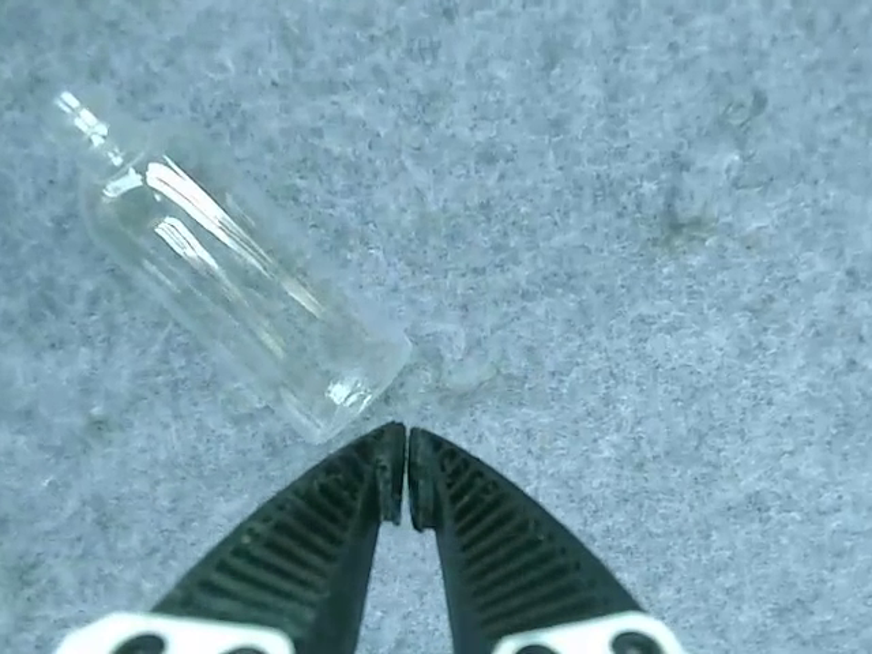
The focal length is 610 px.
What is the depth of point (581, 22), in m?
0.173
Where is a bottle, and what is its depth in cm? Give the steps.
Pixel: (228, 259)
Edge pixels: (52, 101), (375, 397)
Size in the image = sqrt((375 - 52)^2 + (397 - 101)^2) = 438 px
Real size: about 13.0 cm
Distance from the camera = focal length * real size / size in the image = 610 * 13.0 / 438 = 18.1 cm
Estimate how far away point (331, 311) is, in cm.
19.5
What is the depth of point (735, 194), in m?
0.185
